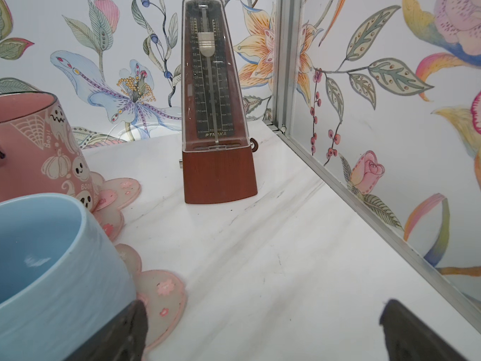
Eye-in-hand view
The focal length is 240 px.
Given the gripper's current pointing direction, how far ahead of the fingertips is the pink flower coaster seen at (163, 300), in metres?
roughly 0.075 metres
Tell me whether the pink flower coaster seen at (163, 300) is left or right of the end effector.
left
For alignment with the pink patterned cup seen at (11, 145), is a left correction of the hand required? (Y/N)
Y
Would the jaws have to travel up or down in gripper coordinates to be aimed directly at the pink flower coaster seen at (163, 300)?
down
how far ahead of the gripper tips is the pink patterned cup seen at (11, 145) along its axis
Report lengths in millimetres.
roughly 124 millimetres
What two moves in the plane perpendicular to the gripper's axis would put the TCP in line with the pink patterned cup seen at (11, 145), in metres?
left by 0.201 metres / up by 0.022 metres
